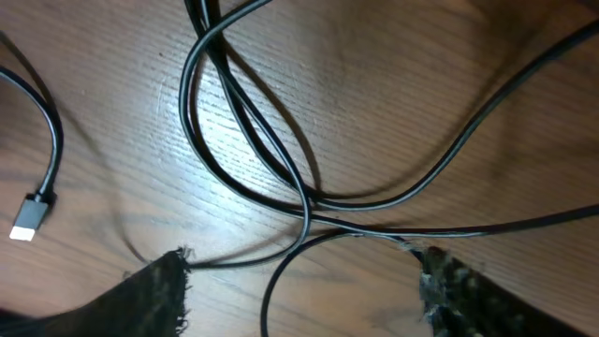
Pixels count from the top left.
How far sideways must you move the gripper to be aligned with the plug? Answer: left by 7.3 in
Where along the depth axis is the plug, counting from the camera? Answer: 8.4 in
